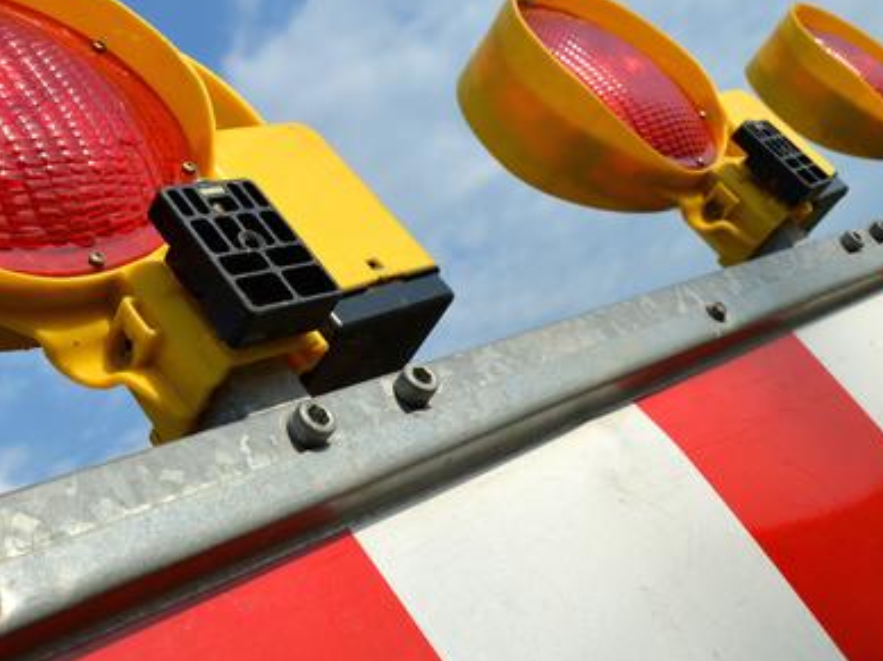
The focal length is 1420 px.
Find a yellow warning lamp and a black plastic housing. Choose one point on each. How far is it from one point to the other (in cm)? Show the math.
Yellow warning lamp: at (32, 180), depth ≈ 52.1 cm
Black plastic housing: at (241, 262), depth ≈ 50.6 cm
Difference across the image ≈ 8.4 cm
Depth difference = 52.1 - 50.6 = 1.5 cm
Distance = √(difference across the image² + depth difference²) = √(8.4² + 1.5²) = 8.5 cm
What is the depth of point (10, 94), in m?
0.533
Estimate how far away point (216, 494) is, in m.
0.439
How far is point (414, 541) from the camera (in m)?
0.465
